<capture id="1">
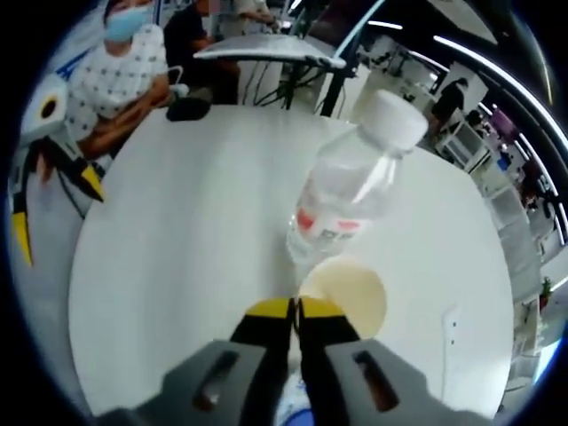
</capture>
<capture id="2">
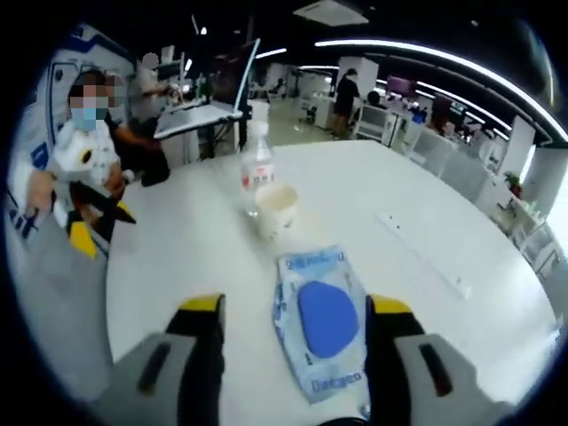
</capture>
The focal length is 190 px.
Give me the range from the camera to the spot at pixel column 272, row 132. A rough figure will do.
3198 millimetres
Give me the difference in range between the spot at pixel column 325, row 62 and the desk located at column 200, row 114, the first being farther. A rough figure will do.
3522 millimetres
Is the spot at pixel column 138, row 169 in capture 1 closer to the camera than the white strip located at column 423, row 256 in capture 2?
Yes
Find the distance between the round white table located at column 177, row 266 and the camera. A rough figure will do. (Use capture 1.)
167 millimetres
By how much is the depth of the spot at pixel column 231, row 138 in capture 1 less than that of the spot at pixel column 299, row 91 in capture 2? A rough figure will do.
4293 millimetres
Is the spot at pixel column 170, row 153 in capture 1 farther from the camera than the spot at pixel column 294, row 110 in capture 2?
No
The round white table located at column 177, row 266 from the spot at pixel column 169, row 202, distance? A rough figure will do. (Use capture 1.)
87 millimetres
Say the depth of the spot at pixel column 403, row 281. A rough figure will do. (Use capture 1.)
214 millimetres
